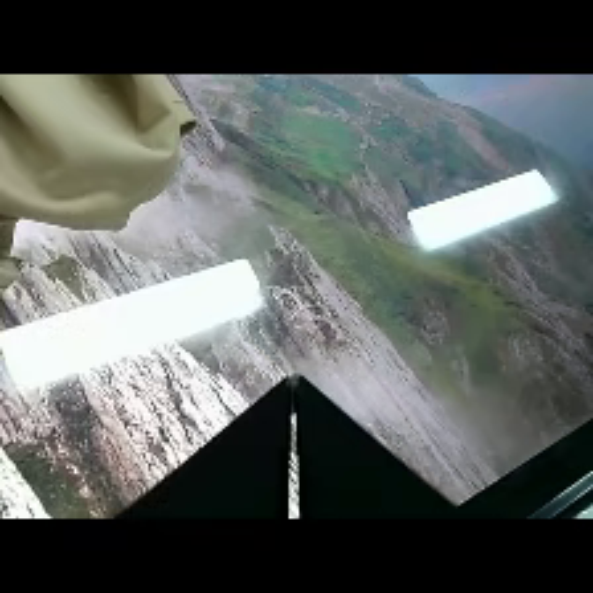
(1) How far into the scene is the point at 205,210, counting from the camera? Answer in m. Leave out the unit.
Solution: 0.602
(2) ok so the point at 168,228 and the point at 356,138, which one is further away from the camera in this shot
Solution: point at 356,138
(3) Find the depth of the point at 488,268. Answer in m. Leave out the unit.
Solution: 0.690
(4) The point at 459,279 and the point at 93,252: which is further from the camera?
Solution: point at 459,279
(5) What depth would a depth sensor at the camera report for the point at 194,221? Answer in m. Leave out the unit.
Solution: 0.592
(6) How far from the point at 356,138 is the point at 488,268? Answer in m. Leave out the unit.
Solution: 0.204
